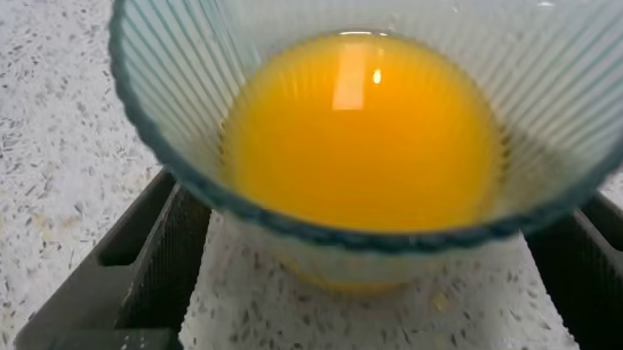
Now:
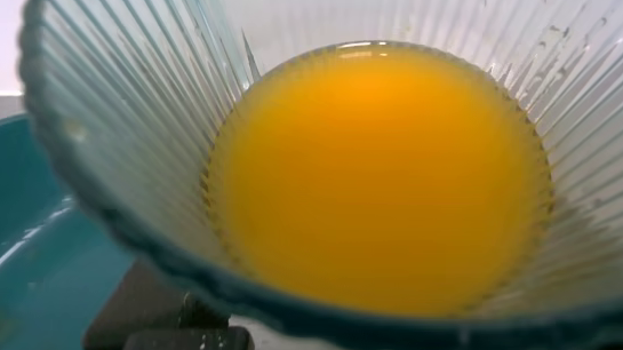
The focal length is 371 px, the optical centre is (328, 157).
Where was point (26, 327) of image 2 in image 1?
out of view
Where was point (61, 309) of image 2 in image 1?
out of view
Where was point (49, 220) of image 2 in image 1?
out of view
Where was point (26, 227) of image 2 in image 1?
out of view
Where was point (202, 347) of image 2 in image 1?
on the gripper
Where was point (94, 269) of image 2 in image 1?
out of view
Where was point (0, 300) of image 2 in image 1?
out of view
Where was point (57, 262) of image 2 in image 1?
out of view
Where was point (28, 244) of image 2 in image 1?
out of view
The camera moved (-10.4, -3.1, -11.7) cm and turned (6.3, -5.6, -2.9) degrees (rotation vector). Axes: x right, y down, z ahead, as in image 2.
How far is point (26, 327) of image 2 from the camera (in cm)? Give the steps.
Match in image 1: out of view, so can't triangulate
Estimated depth ≈ 26.4 cm
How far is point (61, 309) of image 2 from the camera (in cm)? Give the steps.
Match in image 1: out of view, so can't triangulate
Estimated depth ≈ 27.0 cm
